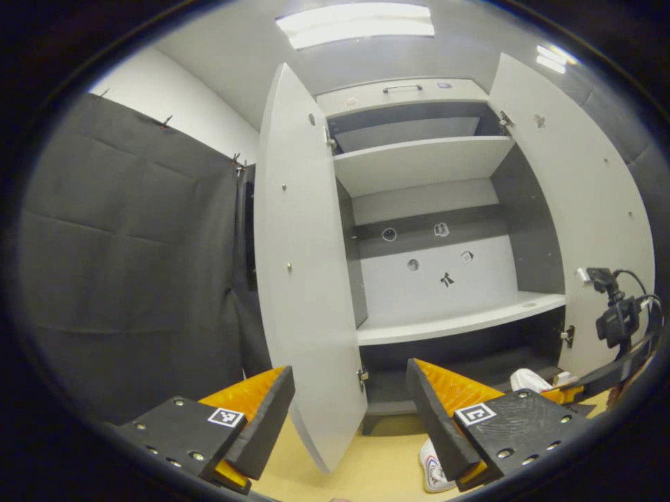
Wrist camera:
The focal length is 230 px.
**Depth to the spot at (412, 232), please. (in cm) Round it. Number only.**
62

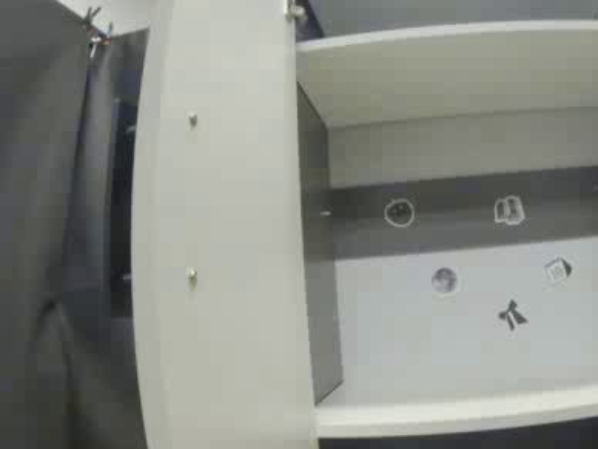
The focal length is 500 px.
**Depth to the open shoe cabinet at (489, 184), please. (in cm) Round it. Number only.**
66

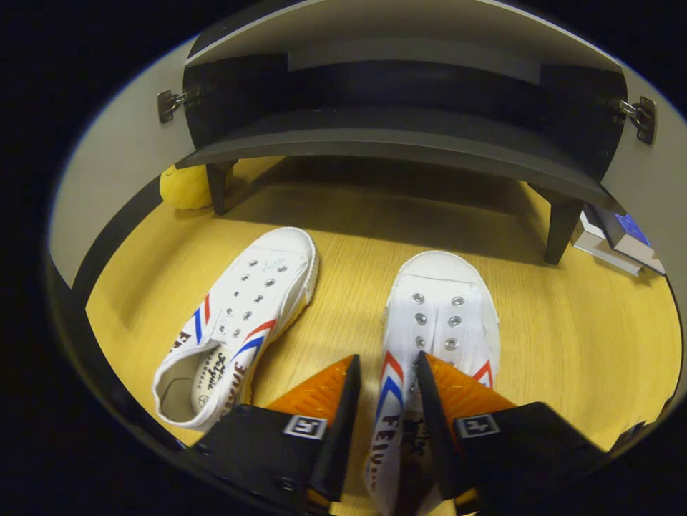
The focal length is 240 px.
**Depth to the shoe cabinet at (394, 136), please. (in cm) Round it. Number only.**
16

